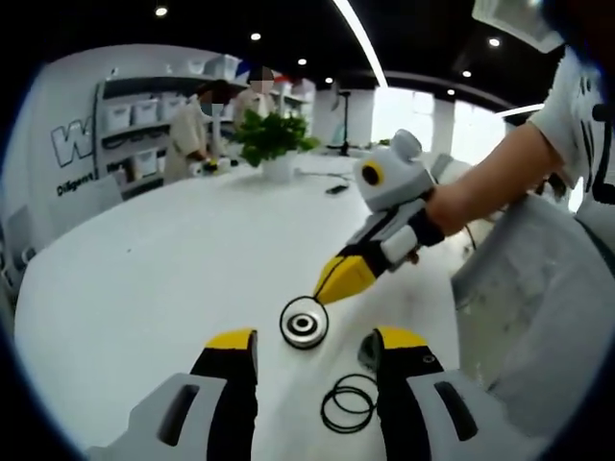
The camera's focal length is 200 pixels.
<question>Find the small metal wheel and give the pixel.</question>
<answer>(304, 324)</answer>
